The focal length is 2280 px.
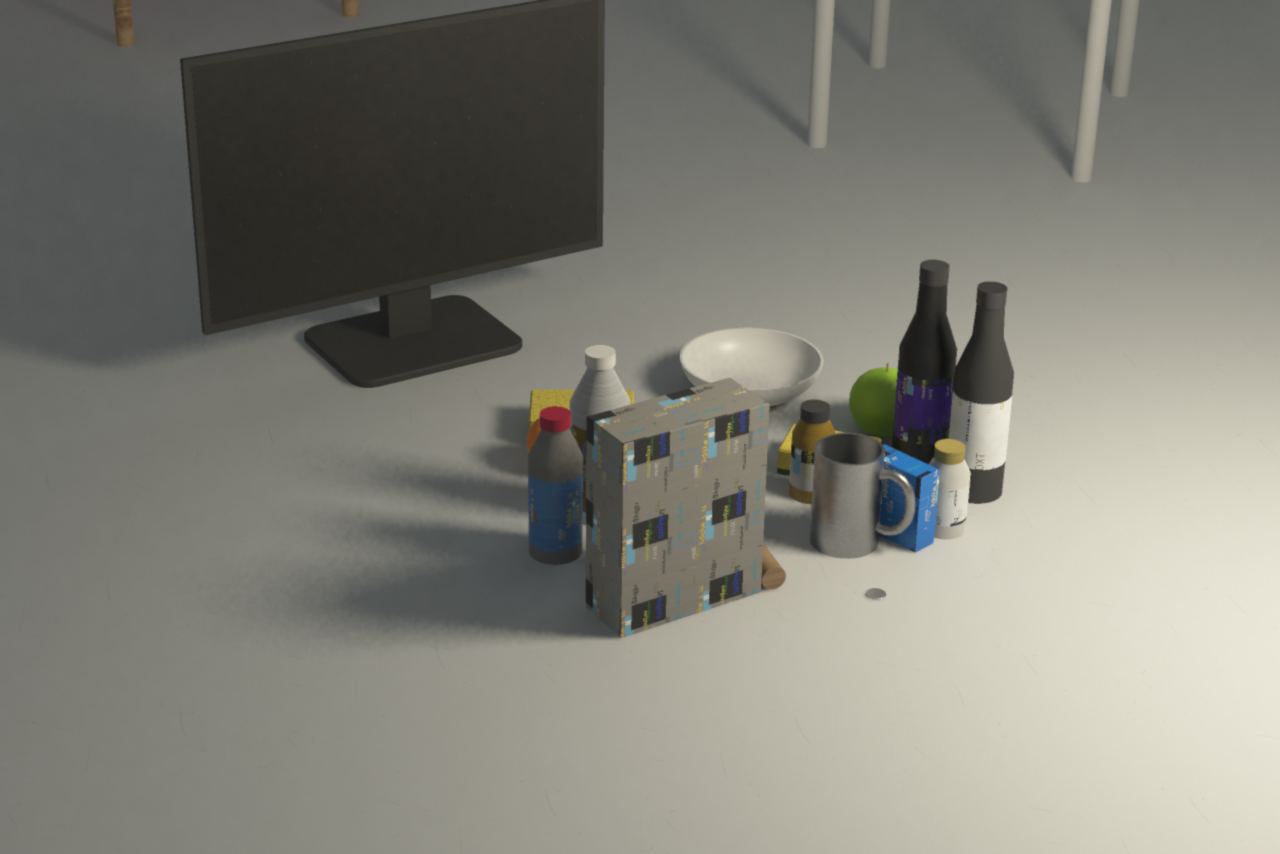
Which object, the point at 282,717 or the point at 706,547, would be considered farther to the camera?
the point at 706,547

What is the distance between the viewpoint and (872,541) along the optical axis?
89.05 inches

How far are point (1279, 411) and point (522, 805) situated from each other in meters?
1.10

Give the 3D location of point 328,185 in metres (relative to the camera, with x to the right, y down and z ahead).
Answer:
(-0.345, -0.267, 2.530)

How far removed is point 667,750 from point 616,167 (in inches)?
54.71

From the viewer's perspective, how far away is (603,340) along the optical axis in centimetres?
269.6

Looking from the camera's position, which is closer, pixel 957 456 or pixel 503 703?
pixel 503 703

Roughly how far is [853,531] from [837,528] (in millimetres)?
16

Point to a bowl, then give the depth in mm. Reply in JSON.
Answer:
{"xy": [754, 361], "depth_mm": 2625}

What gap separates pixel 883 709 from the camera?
2.03 m

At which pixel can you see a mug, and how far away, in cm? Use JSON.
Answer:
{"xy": [852, 496], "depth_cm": 222.5}

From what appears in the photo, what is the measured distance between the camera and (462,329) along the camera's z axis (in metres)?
2.69

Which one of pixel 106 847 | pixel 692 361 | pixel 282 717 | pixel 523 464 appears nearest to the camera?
pixel 106 847

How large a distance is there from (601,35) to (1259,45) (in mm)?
1527

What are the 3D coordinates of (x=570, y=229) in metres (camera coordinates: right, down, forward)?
(-0.083, -0.236, 2.728)

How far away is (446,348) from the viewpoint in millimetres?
2647

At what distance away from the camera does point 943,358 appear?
2.35m

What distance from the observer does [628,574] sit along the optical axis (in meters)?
2.10

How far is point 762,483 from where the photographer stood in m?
2.14
